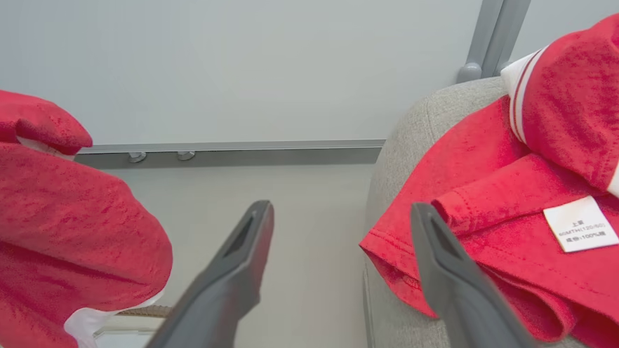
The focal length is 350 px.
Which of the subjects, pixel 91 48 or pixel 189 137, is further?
pixel 189 137

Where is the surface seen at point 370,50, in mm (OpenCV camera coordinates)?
(102, -206, 571)

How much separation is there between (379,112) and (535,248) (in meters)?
0.506

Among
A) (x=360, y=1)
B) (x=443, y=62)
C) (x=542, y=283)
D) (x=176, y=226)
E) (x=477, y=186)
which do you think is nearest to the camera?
(x=542, y=283)

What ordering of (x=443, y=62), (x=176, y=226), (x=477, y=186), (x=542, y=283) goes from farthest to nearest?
(x=176, y=226) → (x=443, y=62) → (x=477, y=186) → (x=542, y=283)

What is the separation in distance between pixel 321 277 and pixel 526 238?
0.411 meters

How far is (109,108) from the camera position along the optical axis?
2.137 feet

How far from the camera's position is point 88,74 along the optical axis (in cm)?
60.5

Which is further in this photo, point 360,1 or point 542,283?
point 360,1

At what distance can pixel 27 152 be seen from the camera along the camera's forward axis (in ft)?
0.622

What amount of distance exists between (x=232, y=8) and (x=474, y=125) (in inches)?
16.90

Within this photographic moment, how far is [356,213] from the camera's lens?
2.138 ft

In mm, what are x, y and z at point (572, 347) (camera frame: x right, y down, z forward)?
(121, 80, 145)

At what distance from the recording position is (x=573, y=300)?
0.455ft

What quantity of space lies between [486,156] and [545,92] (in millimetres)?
53

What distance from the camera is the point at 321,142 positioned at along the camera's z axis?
70.0 cm

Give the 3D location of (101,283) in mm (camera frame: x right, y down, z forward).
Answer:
(-146, 77, 244)

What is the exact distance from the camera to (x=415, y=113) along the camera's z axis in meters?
0.334

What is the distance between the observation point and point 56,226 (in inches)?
8.09

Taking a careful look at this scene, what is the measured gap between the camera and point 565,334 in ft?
0.462

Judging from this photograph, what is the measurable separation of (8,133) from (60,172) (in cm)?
3.2

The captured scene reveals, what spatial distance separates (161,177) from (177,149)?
0.266 feet

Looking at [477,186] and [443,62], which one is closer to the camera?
[477,186]
